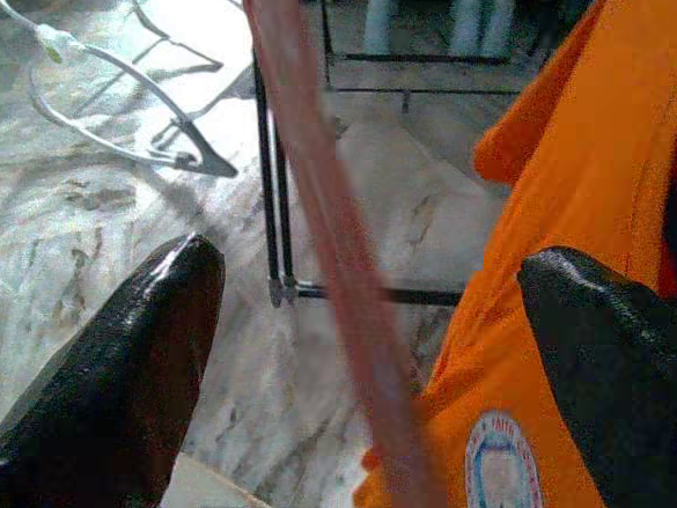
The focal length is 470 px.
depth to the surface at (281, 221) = 775 millimeters
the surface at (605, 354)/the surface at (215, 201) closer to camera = The surface at (605, 354)
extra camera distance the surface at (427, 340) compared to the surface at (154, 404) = 774 millimeters
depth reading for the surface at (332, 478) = 714 millimeters
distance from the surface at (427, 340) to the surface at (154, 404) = 807 millimeters
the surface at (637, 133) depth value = 194 millimeters
